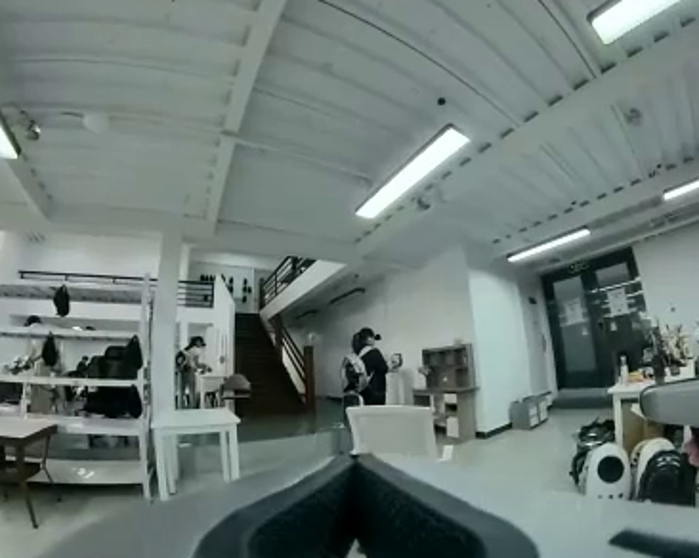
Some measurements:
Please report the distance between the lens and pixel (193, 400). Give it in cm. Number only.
436
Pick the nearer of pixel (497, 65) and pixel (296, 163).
pixel (497, 65)
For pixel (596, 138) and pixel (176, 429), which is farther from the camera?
pixel (596, 138)
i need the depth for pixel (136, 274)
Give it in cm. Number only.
507
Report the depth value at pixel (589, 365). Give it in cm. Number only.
430
